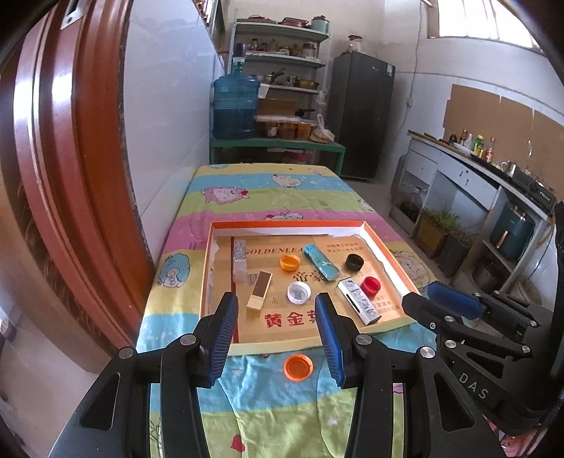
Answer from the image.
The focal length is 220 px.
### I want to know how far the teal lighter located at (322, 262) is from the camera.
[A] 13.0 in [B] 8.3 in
[A] 13.0 in

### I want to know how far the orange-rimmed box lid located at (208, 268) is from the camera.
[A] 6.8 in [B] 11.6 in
[B] 11.6 in

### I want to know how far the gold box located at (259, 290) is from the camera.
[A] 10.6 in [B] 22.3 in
[A] 10.6 in

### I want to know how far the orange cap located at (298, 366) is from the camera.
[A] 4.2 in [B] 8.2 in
[B] 8.2 in

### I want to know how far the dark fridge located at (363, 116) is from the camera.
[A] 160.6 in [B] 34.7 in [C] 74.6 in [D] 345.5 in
[C] 74.6 in

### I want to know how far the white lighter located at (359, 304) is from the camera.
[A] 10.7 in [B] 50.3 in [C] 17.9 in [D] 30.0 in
[A] 10.7 in

